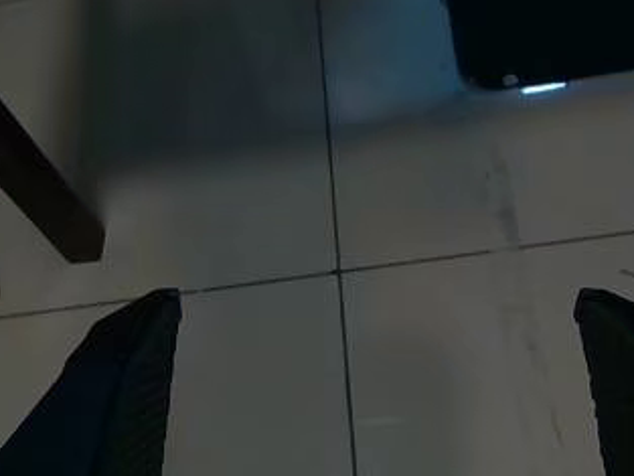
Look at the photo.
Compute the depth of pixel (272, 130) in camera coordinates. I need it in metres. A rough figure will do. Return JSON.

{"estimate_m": 0.98}

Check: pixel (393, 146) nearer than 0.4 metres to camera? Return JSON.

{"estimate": false}

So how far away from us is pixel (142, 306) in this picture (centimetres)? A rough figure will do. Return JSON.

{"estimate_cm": 10}

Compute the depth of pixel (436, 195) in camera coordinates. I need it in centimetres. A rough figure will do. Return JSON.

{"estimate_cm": 89}

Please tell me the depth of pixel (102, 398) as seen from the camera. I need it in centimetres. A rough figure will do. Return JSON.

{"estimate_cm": 8}

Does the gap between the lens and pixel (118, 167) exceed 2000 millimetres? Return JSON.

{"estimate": false}

